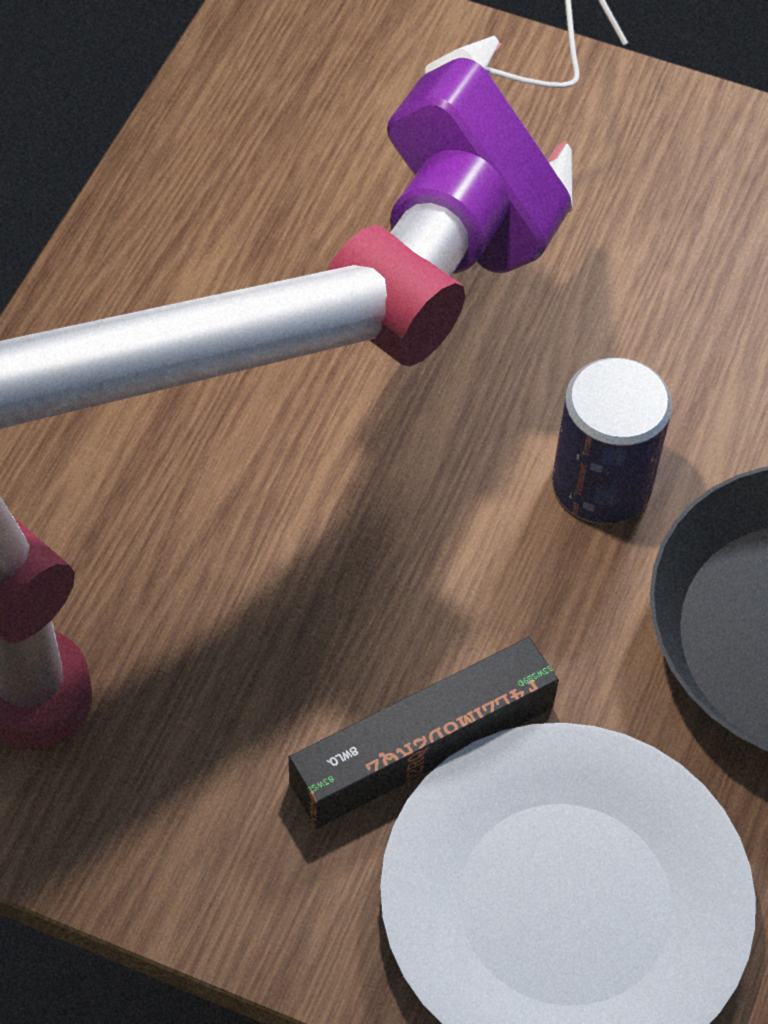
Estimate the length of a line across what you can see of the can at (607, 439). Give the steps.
Real span ≈ 7.2 cm
Edges: (560, 430), (661, 451)
Span in pixels = √((661 - 560)² + (451 - 430)²) = 103 px
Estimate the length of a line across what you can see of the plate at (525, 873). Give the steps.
Real span ≈ 23.8 cm
Edges: (382, 873), (750, 873)
Span in pixels = 750 - 382 = 368 px
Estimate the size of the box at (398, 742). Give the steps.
Real span ≈ 19.0 cm
Edges: (296, 795), (549, 666)
Span in pixels = √((549 - 296)² + (795 - 666)²) = 284 px
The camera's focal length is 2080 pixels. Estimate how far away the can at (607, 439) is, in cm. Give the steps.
Distance from the camera = focal length × real span / span in pixels = 2080 × 7.2 / 103 = 145.4 cm
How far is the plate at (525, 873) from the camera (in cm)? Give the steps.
Distance from the camera = focal length × real span / span in pixels = 2080 × 23.8 / 368 = 134.5 cm
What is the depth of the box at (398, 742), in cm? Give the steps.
Distance from the camera = focal length × real span / span in pixels = 2080 × 19.0 / 284 = 139.2 cm
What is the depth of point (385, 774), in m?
1.368
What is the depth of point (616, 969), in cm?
132.9
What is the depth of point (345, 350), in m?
1.593
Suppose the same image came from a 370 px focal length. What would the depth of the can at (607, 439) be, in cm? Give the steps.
Distance from the camera = focal length × real span / span in pixels = 370 × 7.2 / 103 = 25.9 cm
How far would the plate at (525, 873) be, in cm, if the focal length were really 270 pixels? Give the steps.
Distance from the camera = focal length × real span / span in pixels = 270 × 23.8 / 368 = 17.5 cm
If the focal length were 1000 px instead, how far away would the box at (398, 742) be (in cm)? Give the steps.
Distance from the camera = focal length × real span / span in pixels = 1000 × 19.0 / 284 = 66.9 cm
